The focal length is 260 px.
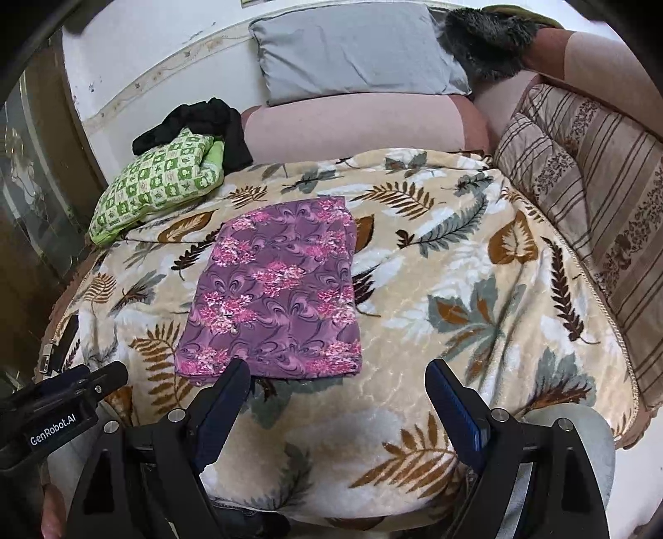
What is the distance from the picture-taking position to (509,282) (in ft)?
0.95

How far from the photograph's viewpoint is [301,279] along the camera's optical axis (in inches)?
12.93

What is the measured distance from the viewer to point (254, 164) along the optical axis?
614mm

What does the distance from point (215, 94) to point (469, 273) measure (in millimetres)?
950

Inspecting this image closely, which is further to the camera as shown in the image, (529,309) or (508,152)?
(508,152)

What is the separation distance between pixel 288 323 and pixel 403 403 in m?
0.15

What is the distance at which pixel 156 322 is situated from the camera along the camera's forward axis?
355 mm

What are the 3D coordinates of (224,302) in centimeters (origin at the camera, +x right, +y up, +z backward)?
(-13.9, -1.4, -31.1)

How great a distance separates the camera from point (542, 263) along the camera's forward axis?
0.28 metres

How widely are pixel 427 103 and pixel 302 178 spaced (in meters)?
0.40

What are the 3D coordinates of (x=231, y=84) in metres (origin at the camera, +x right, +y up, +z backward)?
(-0.343, 0.712, -0.610)

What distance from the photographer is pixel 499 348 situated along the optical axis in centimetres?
23.4

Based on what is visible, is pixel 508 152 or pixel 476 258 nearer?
pixel 476 258

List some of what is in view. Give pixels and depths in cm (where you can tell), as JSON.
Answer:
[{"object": "striped cushion", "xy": [588, 199]}, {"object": "pink bolster", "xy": [352, 128], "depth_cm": 55.4}, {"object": "grey pillow", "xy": [352, 49]}]

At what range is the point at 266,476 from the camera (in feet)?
0.66

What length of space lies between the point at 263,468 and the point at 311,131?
2.283 feet

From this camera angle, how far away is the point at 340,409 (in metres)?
0.24

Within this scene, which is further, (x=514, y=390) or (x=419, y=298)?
(x=419, y=298)
